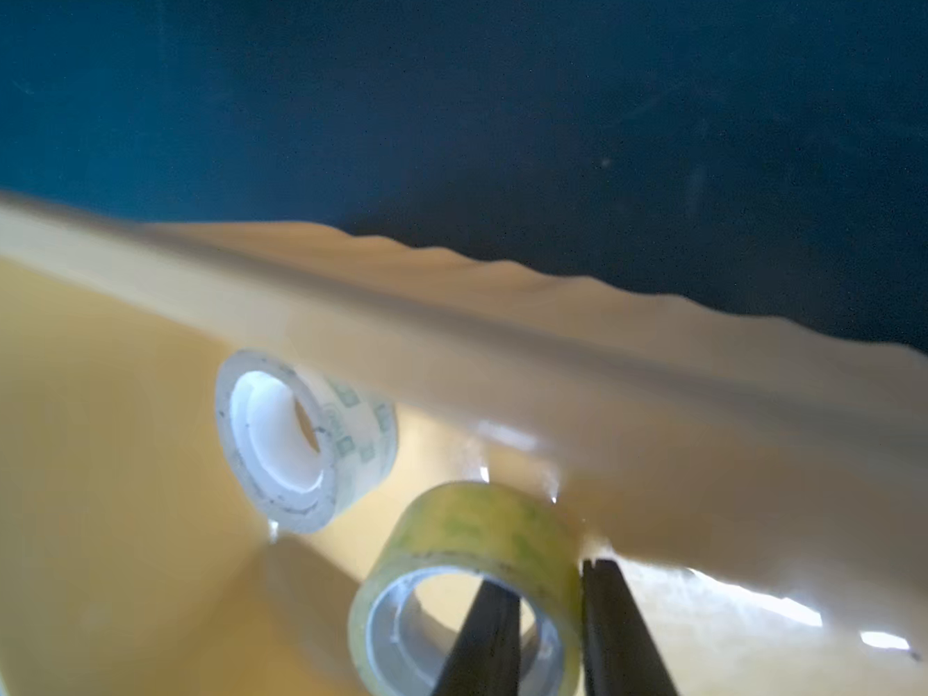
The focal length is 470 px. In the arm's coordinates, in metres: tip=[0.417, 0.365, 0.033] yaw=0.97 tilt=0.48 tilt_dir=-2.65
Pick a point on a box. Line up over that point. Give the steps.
Box: at (48, 512)
Where the gripper would land: (562, 556)
Error right in the picture ≈ -0.100 m
Error up in the picture ≈ 0.013 m
Picture right, in the arm's axes = (cos(yaw), sin(yaw)) = (cos(0.97), sin(0.97)) = (0.565, 0.825)
Picture up, in the arm's axes = (-sin(yaw), cos(yaw)) = (-0.825, 0.565)
Move = error right × picture right + error up × picture up = -0.100 × (0.565, 0.825) + 0.013 × (-0.825, 0.565) = (-0.067, -0.075) m
New position = tip + move = (0.417, 0.365) + (-0.067, -0.075) = (0.350, 0.290) m
Length of the move = √((-0.067)² + (-0.075)²) = 0.101 m
Lined up already (within 0.02 m)? 0.101 ≥ 0.02, so no
